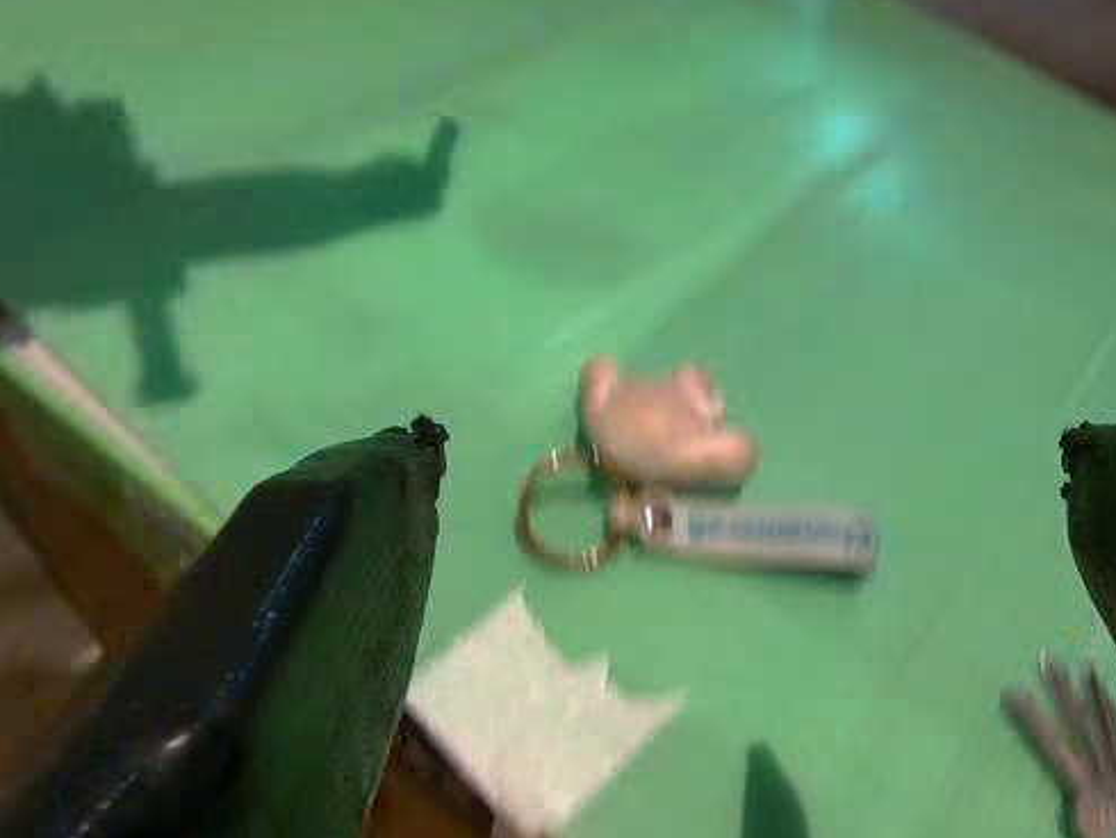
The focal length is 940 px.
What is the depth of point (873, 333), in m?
0.338
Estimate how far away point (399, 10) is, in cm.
42.6
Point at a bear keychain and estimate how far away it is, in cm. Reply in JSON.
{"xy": [661, 440], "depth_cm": 24.5}
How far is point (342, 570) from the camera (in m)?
0.071
